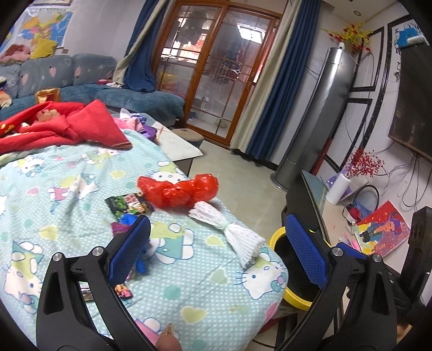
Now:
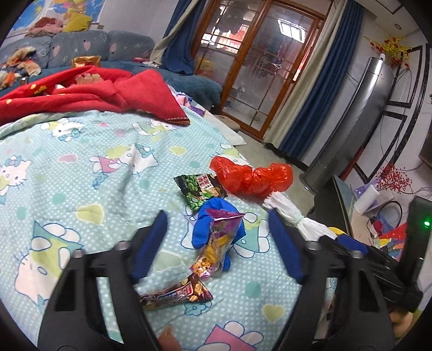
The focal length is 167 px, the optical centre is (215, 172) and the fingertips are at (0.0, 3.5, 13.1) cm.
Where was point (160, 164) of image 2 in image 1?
[100, 188]
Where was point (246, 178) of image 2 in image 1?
[165, 193]
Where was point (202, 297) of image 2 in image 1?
[121, 294]
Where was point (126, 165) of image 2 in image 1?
[72, 193]
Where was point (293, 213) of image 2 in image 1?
[217, 220]
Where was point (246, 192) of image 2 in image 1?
[172, 205]
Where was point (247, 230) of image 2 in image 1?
[170, 240]
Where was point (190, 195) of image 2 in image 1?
[119, 212]
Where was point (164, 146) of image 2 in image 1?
[105, 172]
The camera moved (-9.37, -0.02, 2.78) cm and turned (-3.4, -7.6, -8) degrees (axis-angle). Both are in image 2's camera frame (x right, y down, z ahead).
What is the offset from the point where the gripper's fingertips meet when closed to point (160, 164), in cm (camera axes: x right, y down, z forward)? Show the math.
Match in image 1: (100, 188)
Lens distortion: too large to triangulate
Estimated depth ≈ 25.7 cm
Right of the camera ≈ -8.9 cm
Down from the camera ≈ -1.3 cm
From the fingertips = (right, down, depth) − fingertips = (-8.9, -1.3, 25.7) − (0.0, 3.5, 13.1) = (-8.9, -4.8, 12.6) cm
Would closing now pinch that exact spot? no
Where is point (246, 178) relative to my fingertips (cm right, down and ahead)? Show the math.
Match in image 1: (165, 193)
Lens distortion: small
With the camera's turn undone = (165, 193) rotated by (3.4, 7.6, 8) degrees = (187, 177)
Parallax in x = 187 − 246 = -59 px
Pixels from centre = 187 − 215 = -28 px
Depth = (focal length × move right − pixels from centre × move ahead) ÷ parallax = (167 × (-9.37) − (-28) × 2.78) ÷ (-59) = (-1564.79 − (-77.84)) ÷ (-59) = -1486.95 ÷ (-59) = 25.2 cm
Right of the camera = (x − centre x) × depth ÷ focal length = (246 − 215) × 25.2 ÷ 167 = 4.7 cm
Down from the camera = (y − centre y) × depth ÷ focal length = (178 − 172) × 25.2 ÷ 167 = 0.9 cm
From the fingertips = (right, down, depth) − fingertips = (4.7, 0.9, 25.2) − (0.0, 3.5, 13.1) = (4.7, -2.6, 12.1) cm
Would closing now pinch that exact spot? no
